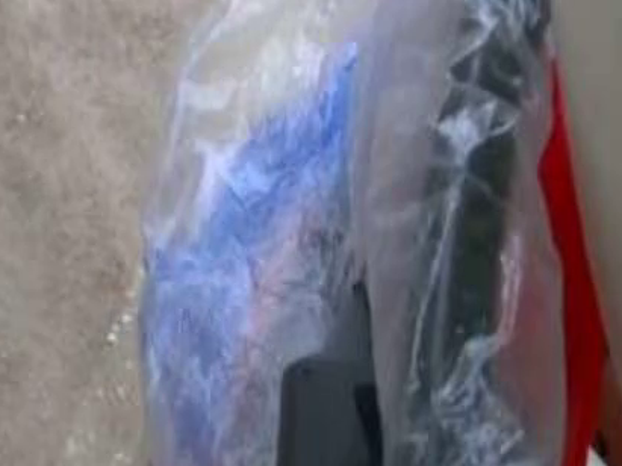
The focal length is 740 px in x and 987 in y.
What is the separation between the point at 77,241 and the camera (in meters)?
0.531

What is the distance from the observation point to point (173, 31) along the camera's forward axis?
0.647 meters

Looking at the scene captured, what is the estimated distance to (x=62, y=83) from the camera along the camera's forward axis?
58.9cm

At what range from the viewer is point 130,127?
588 mm

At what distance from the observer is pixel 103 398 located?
483 mm

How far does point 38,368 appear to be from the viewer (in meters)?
0.482

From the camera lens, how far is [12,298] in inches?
19.63
